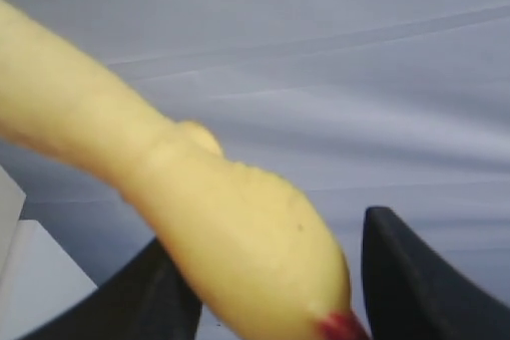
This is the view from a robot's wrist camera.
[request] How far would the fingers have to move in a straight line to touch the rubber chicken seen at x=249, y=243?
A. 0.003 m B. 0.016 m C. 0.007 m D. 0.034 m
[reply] D
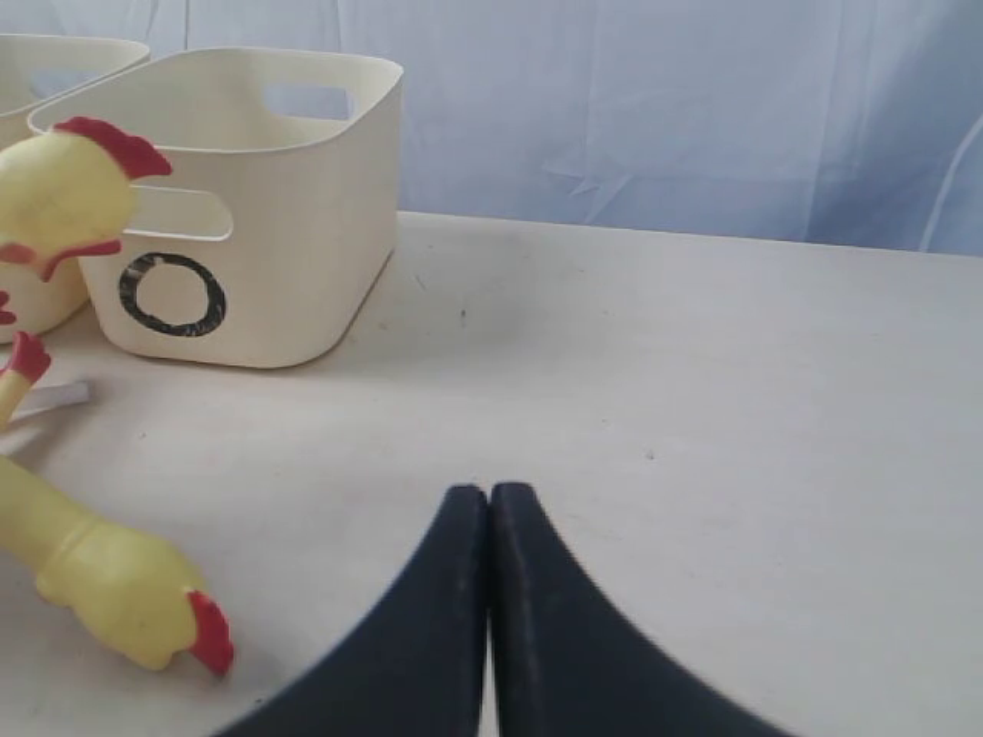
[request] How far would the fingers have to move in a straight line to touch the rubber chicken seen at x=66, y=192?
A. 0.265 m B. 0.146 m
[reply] A
